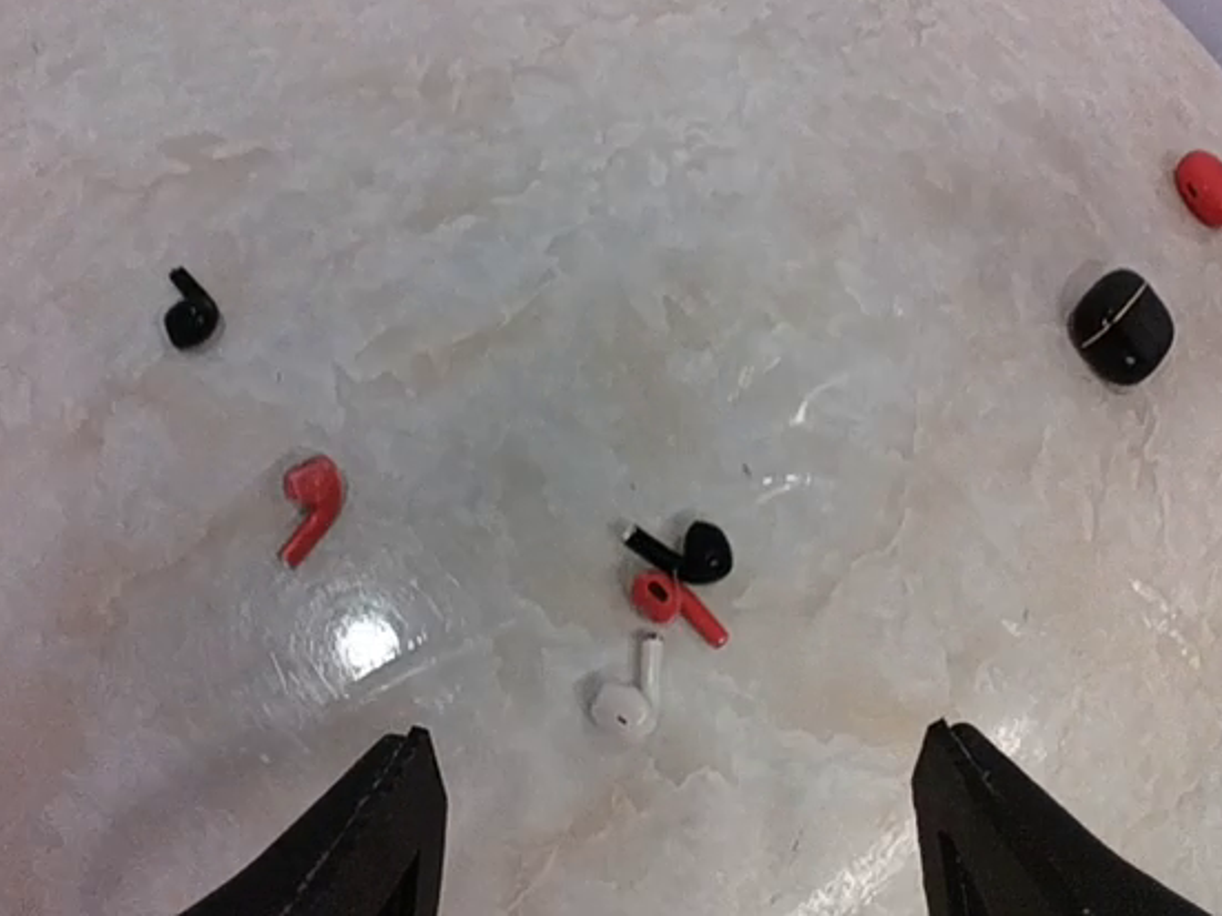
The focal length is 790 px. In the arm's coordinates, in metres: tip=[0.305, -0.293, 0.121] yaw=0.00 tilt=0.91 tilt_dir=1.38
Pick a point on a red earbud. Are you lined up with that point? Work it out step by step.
Red earbud: at (313, 484)
Going straight down, the gripper lands at: (574, 748)
Offset right in the image ≈ -0.075 m
Offset up in the image ≈ 0.068 m
Image right, in the arm's axes = (cos(yaw), sin(yaw)) = (cos(0.00), sin(0.00)) = (1.000, 0.000)
Image up, in the arm's axes = (-sin(yaw), cos(yaw)) = (0.000, 1.000)
Move = offset right × image right + offset up × image up = -0.075 × (1.000, 0.000) + 0.068 × (0.000, 1.000) = (-0.075, 0.068) m
Goal = tip + move = (0.305, -0.293) + (-0.075, 0.068) = (0.230, -0.225) m
Length of the move = √((-0.075)² + 0.068²) = 0.101 m
Lined up (within 0.02 m)? 0.101 ≥ 0.02, so no
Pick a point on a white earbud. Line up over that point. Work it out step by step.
White earbud: at (624, 706)
Going straight down, the gripper lands at: (574, 748)
Offset right in the image ≈ 0.014 m
Offset up in the image ≈ 0.012 m
Image right, in the arm's axes = (cos(yaw), sin(yaw)) = (cos(0.00), sin(0.00)) = (1.000, 0.000)
Image up, in the arm's axes = (-sin(yaw), cos(yaw)) = (0.000, 1.000)
Move = offset right × image right + offset up × image up = 0.014 × (1.000, 0.000) + 0.012 × (0.000, 1.000) = (0.014, 0.012) m
Goal = tip + move = (0.305, -0.293) + (0.014, 0.012) = (0.319, -0.281) m
Length of the move = √(0.014² + 0.012²) = 0.018 m
Lined up already (within 0.02 m)? 0.018 < 0.02, so yes
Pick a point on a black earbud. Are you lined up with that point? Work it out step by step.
Black earbud: at (194, 318)
Going straight down, the gripper lands at: (574, 748)
Offset right in the image ≈ -0.124 m
Offset up in the image ≈ 0.117 m
Image right, in the arm's axes = (cos(yaw), sin(yaw)) = (cos(0.00), sin(0.00)) = (1.000, 0.000)
Image up, in the arm's axes = (-sin(yaw), cos(yaw)) = (0.000, 1.000)
Move = offset right × image right + offset up × image up = -0.124 × (1.000, 0.000) + 0.117 × (0.000, 1.000) = (-0.124, 0.117) m
Goal = tip + move = (0.305, -0.293) + (-0.124, 0.117) = (0.181, -0.176) m
Length of the move = √((-0.124)² + 0.117²) = 0.170 m
Lined up (within 0.02 m)? 0.170 ≥ 0.02, so no
